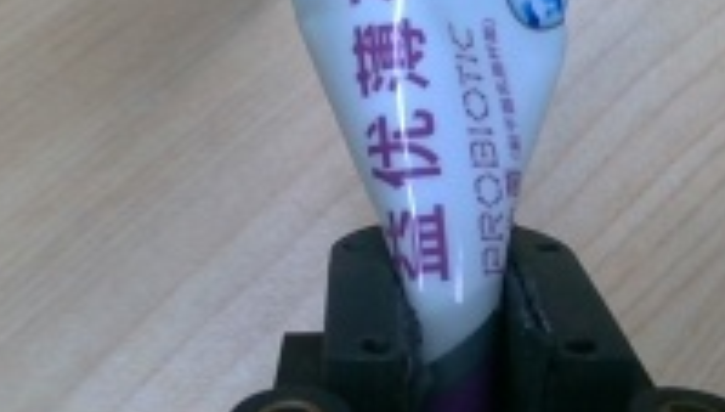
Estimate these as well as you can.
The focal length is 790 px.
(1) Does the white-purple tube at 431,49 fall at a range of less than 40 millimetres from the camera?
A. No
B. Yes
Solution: A
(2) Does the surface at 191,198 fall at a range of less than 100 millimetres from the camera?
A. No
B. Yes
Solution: A
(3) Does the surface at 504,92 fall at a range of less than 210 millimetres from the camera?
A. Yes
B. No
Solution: A
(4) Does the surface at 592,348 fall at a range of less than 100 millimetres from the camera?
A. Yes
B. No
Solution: A
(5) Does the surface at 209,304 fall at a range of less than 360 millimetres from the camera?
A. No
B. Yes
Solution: B
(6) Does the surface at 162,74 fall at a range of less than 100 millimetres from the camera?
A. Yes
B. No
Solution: B
